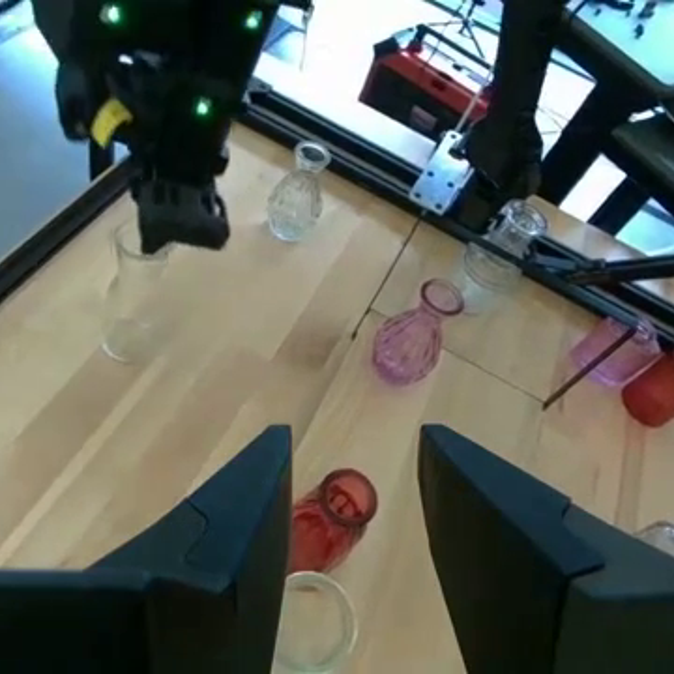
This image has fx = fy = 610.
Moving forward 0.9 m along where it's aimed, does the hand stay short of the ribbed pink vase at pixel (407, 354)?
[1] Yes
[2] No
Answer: [2] No
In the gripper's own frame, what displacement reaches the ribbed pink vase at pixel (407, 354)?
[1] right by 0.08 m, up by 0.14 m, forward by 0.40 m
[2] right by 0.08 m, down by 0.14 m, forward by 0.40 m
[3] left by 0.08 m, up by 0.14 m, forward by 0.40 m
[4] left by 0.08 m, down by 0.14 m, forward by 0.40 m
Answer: [2] right by 0.08 m, down by 0.14 m, forward by 0.40 m
